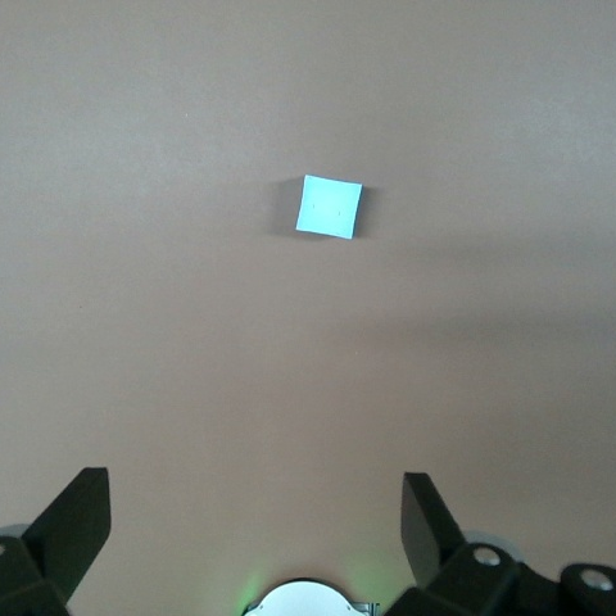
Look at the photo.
Query: how far from the sky-blue block are the gripper tips right now
Report lengths in centimeters. Roughly is fine. Digits only.
Result: 42
